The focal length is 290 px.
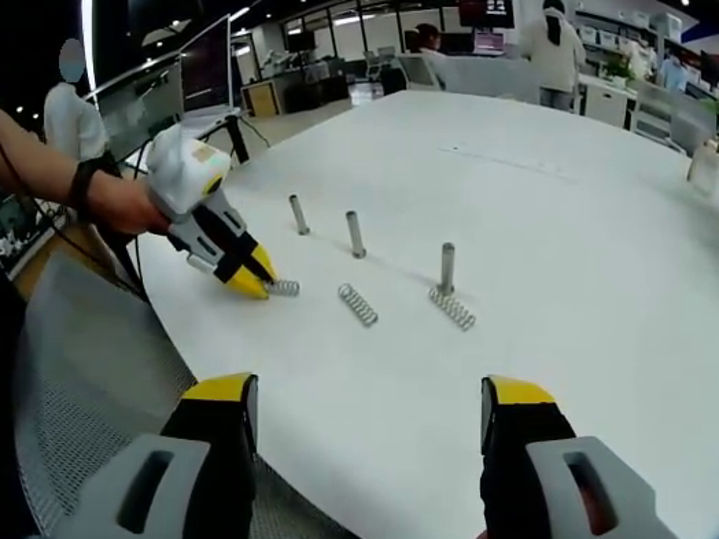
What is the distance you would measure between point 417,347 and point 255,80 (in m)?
6.09

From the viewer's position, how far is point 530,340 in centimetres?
22.2

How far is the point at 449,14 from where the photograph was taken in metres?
3.75

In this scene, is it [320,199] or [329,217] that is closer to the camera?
[329,217]

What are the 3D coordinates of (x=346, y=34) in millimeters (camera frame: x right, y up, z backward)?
(-281, 4753, -4499)

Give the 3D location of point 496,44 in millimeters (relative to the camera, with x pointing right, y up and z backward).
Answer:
(1558, 2534, -2292)

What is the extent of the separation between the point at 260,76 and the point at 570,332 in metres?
6.24

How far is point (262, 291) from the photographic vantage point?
1.002ft

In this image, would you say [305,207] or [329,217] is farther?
[305,207]

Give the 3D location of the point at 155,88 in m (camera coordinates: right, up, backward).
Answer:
(-4.244, 3.656, -4.010)

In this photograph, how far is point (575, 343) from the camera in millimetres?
206

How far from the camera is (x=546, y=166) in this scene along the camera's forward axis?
43.8 centimetres

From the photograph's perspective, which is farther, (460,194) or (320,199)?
(320,199)

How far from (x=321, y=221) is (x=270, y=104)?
5.09 metres

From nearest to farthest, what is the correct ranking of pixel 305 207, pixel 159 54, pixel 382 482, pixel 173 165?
pixel 382 482 → pixel 173 165 → pixel 305 207 → pixel 159 54

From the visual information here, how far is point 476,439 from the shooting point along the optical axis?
17.5 centimetres

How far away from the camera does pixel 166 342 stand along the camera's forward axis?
0.31m

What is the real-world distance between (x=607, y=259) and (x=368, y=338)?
0.30m

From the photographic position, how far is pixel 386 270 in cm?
31.8

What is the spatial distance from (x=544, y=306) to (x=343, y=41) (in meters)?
6.39

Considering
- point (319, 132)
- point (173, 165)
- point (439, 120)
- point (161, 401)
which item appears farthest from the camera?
point (319, 132)

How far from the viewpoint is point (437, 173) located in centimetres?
46.4

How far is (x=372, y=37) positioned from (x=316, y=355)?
6320 millimetres
